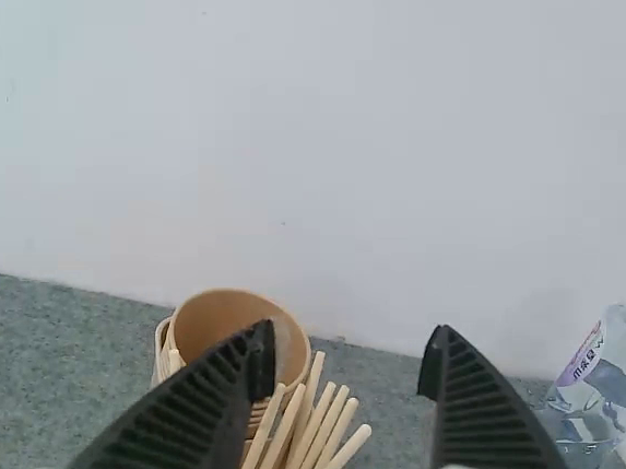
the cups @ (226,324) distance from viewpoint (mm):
291
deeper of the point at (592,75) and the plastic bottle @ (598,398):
point at (592,75)
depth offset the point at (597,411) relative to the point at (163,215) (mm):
-91
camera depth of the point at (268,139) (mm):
456
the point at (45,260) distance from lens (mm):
502
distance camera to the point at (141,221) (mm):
489
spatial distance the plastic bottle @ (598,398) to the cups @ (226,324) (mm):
307
